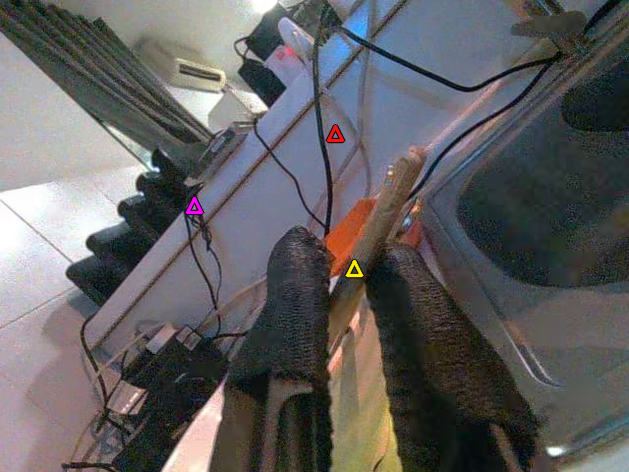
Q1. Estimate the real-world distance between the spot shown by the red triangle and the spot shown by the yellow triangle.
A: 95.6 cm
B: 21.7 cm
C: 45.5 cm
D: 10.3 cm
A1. C

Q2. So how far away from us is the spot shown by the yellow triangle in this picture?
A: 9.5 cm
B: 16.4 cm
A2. A

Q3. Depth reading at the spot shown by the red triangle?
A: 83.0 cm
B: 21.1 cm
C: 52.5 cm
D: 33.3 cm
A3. C

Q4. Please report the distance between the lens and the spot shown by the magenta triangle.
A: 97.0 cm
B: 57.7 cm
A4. B

